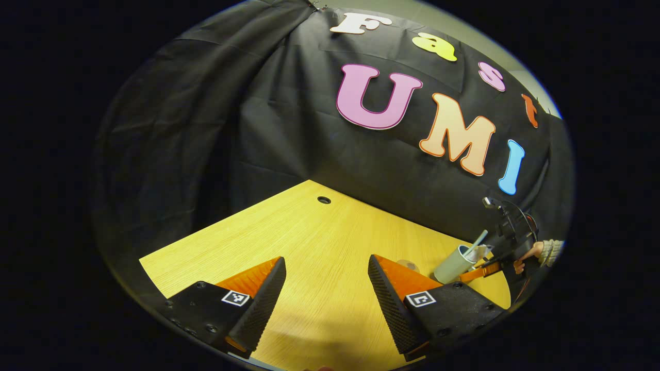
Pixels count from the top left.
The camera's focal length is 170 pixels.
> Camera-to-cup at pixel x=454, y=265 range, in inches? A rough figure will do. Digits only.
11
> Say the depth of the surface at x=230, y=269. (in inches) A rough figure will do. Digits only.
9
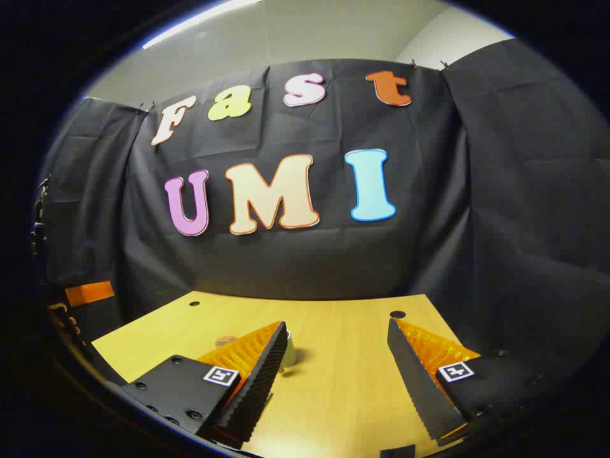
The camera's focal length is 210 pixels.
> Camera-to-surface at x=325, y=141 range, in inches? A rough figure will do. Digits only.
29
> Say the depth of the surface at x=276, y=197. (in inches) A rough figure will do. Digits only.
31
